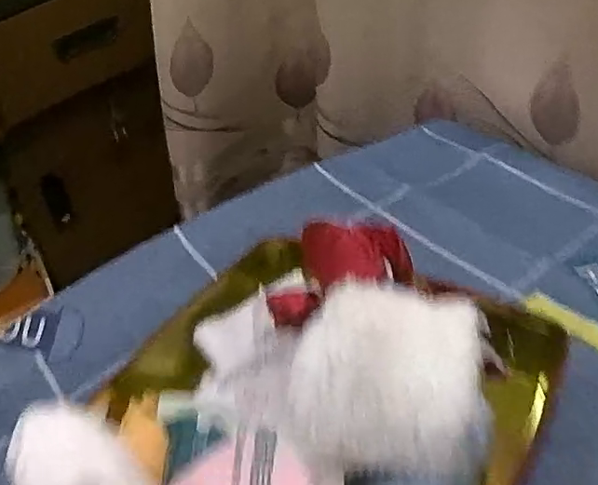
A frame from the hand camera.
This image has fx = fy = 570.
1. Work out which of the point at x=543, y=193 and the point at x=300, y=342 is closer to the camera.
point at x=300, y=342
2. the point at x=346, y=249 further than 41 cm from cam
No
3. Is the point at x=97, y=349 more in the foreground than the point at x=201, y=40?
Yes
